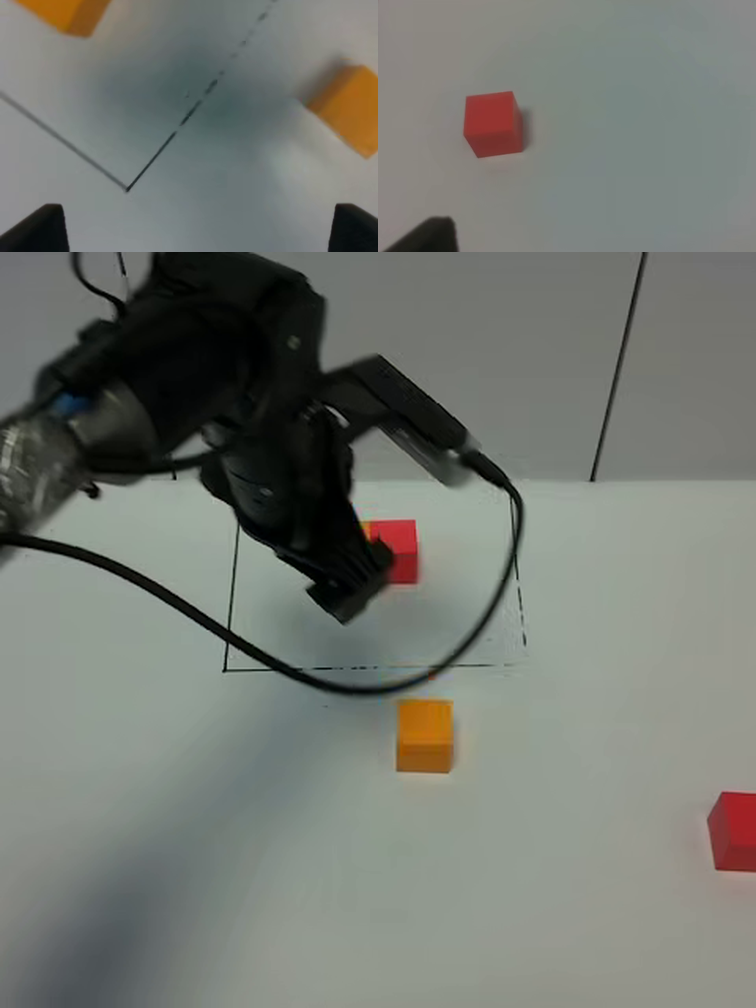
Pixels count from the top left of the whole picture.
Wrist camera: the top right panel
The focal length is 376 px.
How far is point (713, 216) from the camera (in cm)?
34.5
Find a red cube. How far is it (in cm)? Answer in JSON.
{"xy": [493, 124], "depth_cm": 34.8}
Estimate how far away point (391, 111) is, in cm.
41.4
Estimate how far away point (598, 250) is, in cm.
33.1
